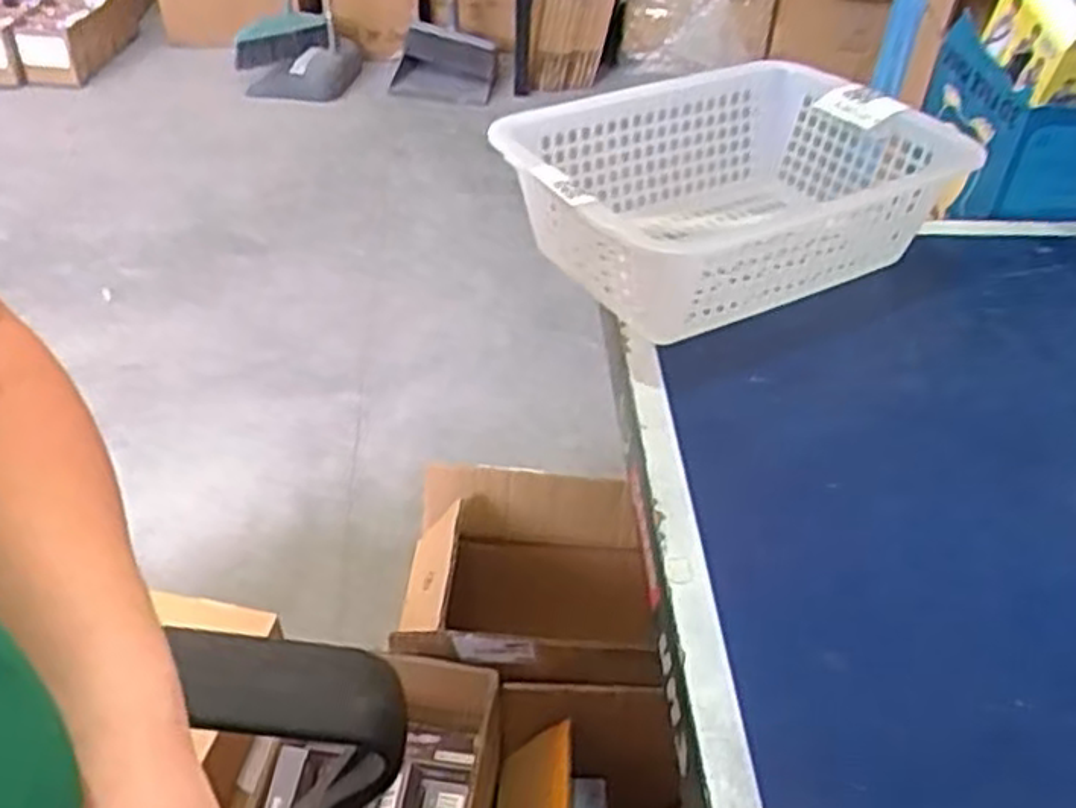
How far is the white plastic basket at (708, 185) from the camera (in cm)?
63.2
